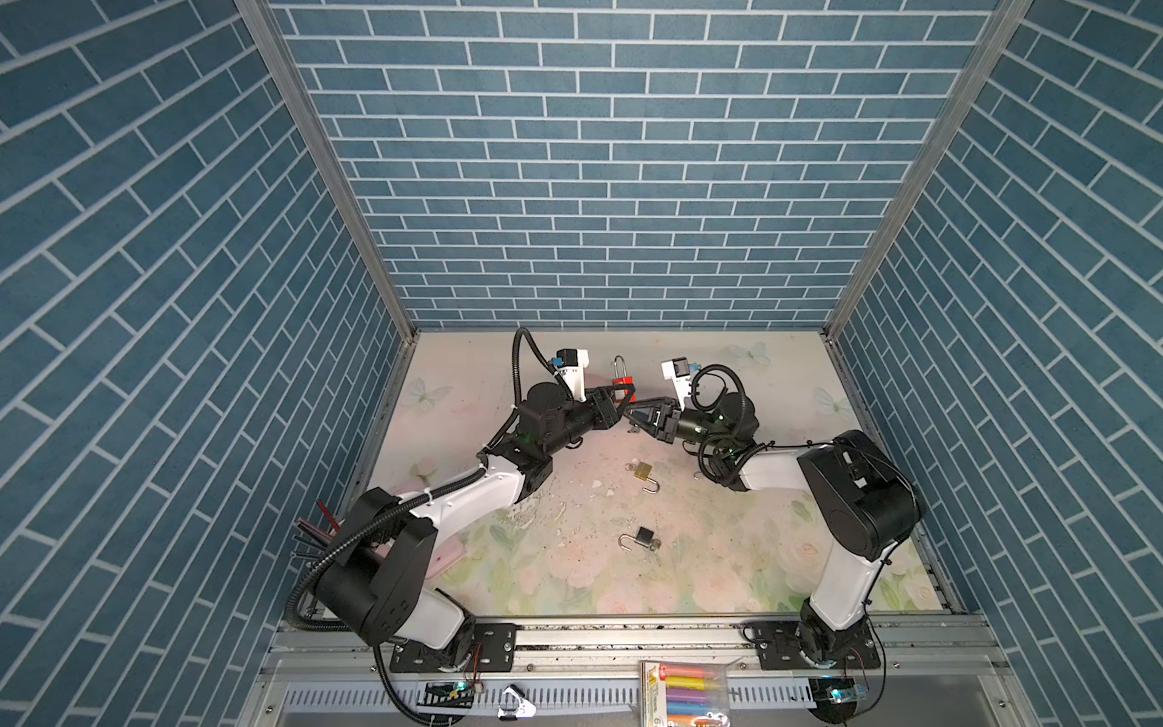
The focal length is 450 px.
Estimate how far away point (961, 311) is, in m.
0.827
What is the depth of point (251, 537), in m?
0.707
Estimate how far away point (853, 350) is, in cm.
119.8
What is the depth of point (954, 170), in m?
0.847
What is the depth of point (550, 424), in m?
0.656
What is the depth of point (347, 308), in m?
0.988
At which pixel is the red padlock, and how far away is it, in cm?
(625, 381), 79.4 cm
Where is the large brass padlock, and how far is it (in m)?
(642, 469), 0.961 m
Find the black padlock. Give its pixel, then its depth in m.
(646, 537), 0.868 m
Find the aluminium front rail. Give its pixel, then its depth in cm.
(968, 646), 77.2 cm
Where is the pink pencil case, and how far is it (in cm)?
(452, 549), 82.9 cm
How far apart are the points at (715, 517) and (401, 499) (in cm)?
63.3
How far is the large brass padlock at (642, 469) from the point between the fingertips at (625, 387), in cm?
23.6
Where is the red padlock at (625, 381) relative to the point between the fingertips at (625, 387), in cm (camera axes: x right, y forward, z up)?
-0.1, -2.2, 1.2
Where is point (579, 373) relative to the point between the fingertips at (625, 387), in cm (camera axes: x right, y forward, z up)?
-7.9, -7.0, 2.6
